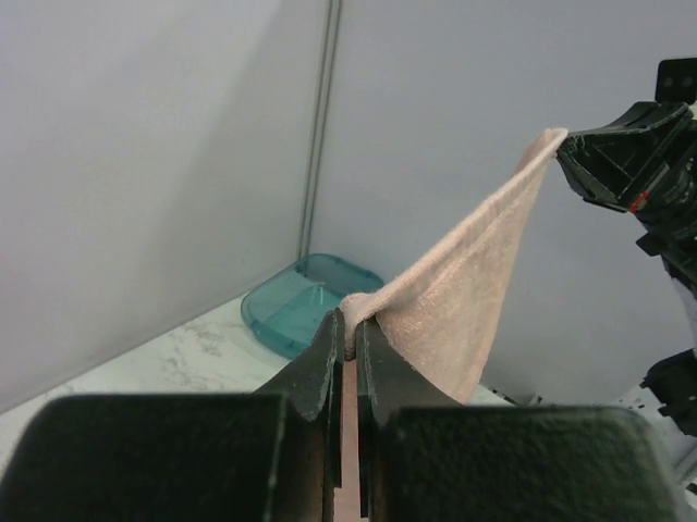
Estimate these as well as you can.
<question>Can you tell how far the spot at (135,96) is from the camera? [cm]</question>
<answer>69.7</answer>
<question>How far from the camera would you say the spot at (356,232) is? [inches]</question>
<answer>45.1</answer>
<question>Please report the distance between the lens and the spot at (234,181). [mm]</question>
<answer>949</answer>
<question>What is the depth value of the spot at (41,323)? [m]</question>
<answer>0.735</answer>
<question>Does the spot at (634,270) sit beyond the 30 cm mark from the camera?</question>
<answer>yes</answer>
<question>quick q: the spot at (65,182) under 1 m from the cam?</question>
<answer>yes</answer>
